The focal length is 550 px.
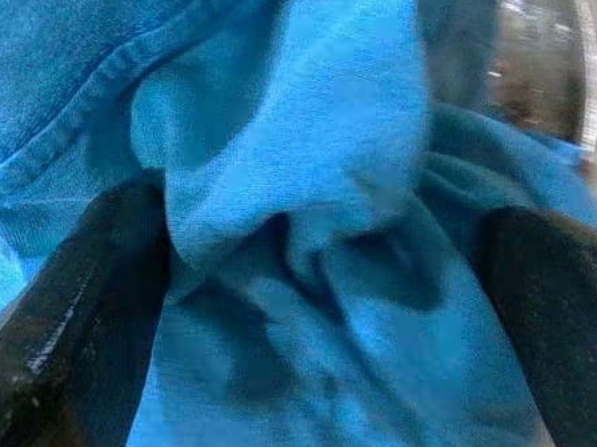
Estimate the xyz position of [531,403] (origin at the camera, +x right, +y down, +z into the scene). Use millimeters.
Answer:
(39, 30, 92)

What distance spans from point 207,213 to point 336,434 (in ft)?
0.151

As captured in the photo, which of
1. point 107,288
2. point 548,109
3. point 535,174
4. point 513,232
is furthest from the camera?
point 548,109

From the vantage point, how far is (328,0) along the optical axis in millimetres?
80

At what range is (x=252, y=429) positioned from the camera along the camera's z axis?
0.101 m

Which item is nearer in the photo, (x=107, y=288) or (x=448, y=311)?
(x=107, y=288)

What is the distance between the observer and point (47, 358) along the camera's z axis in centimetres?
5.9

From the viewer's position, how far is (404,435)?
3.68 inches

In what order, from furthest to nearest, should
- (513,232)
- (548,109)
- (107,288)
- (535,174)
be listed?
(548,109) → (535,174) → (513,232) → (107,288)

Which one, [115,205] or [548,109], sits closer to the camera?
[115,205]

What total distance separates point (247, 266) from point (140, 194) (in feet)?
0.072

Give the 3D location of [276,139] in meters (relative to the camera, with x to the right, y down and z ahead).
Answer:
(-0.003, -0.012, 0.075)

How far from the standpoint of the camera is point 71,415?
62mm

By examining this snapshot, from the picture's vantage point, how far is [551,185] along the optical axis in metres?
0.108

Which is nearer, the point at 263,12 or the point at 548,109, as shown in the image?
the point at 263,12

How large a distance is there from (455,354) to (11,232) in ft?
0.270

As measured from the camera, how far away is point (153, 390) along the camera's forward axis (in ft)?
0.329

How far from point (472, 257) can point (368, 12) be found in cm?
5.0

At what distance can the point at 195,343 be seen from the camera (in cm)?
9.9

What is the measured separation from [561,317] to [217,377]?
0.058m

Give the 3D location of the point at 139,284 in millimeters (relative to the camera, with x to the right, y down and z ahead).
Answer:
(-24, 9, 81)

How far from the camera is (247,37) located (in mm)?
95

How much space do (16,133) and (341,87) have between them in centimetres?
5.7
